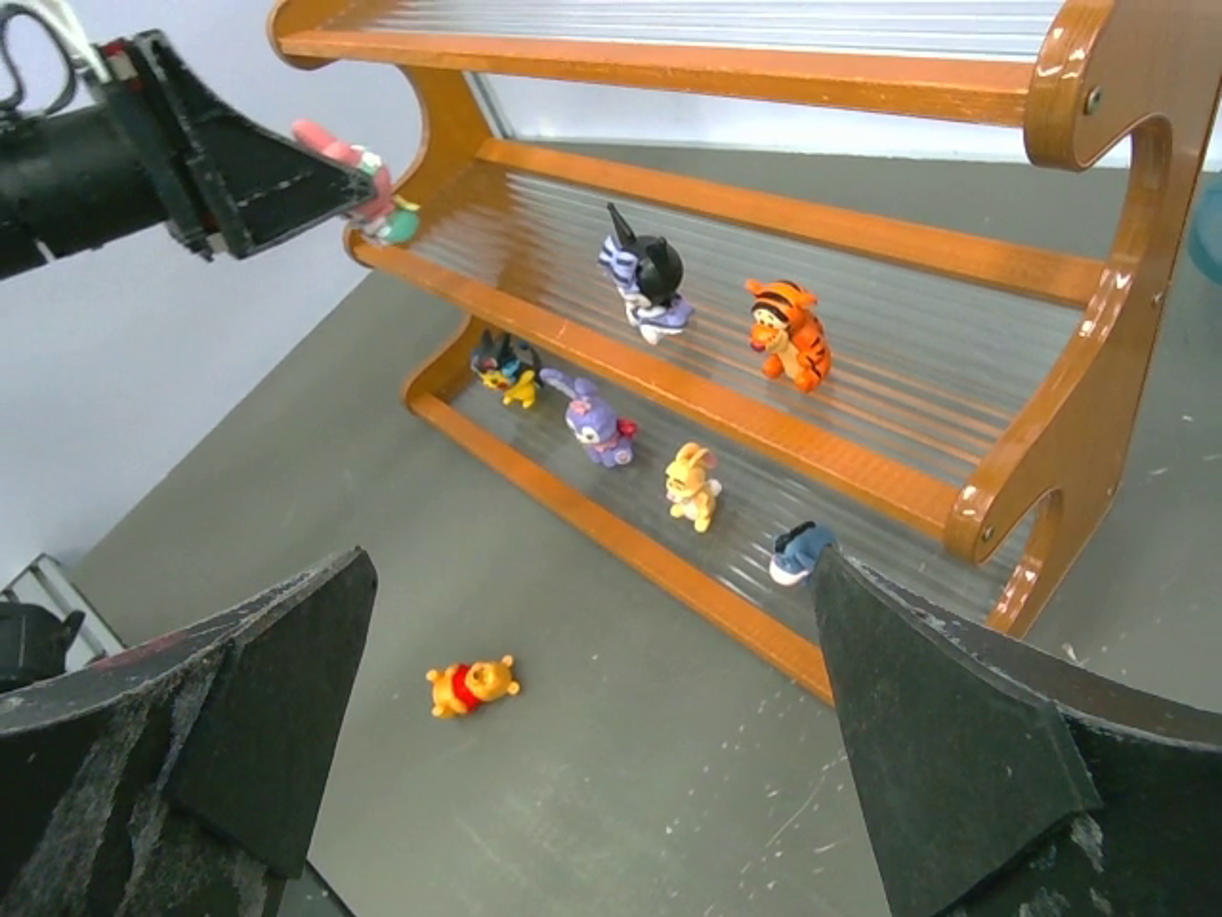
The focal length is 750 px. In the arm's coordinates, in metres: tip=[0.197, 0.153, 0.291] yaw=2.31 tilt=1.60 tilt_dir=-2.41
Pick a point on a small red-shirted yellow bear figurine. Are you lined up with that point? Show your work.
Small red-shirted yellow bear figurine: at (464, 686)
Spot straight below the gripper: (802, 888)
Error right in the picture ≈ -0.181 m
Error up in the picture ≈ 0.119 m
Picture right, in the arm's axes = (cos(yaw), sin(yaw)) = (cos(2.31), sin(2.31)) = (-0.674, 0.739)
Picture up, in the arm's axes = (-sin(yaw), cos(yaw)) = (-0.739, -0.674)
Move = error right · picture right + error up · picture up = -0.181 · (-0.674, 0.739) + 0.119 · (-0.739, -0.674) = (0.034, -0.214) m
Goal = tip + move = (0.197, 0.153) + (0.034, -0.214) = (0.231, -0.061) m
Length of the move = √(0.034² + (-0.214)²) = 0.217 m
Lined up (within 0.02 m)? 0.217 ≥ 0.02, so no
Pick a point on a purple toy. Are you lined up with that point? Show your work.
Purple toy: at (604, 434)
Spot straight below the gripper: (802, 888)
Error right in the picture ≈ -0.079 m
Error up in the picture ≈ 0.265 m
Picture right, in the arm's axes = (cos(yaw), sin(yaw)) = (cos(2.31), sin(2.31)) = (-0.674, 0.739)
Picture up, in the arm's axes = (-sin(yaw), cos(yaw)) = (-0.739, -0.674)
Move = error right · picture right + error up · picture up = -0.079 · (-0.674, 0.739) + 0.265 · (-0.739, -0.674) = (-0.143, -0.237) m
Goal = tip + move = (0.197, 0.153) + (-0.143, -0.237) = (0.054, -0.084) m
Length of the move = √((-0.143)² + (-0.237)²) = 0.277 m
Lined up (within 0.02 m)? 0.277 ≥ 0.02, so no
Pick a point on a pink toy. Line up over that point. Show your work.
Pink toy: at (388, 220)
Spot straight below the gripper: (802, 888)
Error right in the picture ≈ -0.153 m
Error up in the picture ≈ 0.311 m
Picture right, in the arm's axes = (cos(yaw), sin(yaw)) = (cos(2.31), sin(2.31)) = (-0.674, 0.739)
Picture up, in the arm's axes = (-sin(yaw), cos(yaw)) = (-0.739, -0.674)
Move = error right · picture right + error up · picture up = -0.153 · (-0.674, 0.739) + 0.311 · (-0.739, -0.674) = (-0.127, -0.323) m
Goal = tip + move = (0.197, 0.153) + (-0.127, -0.323) = (0.070, -0.170) m
Length of the move = √((-0.127)² + (-0.323)²) = 0.347 m
Already lined up (within 0.02 m)? 0.347 ≥ 0.02, so no
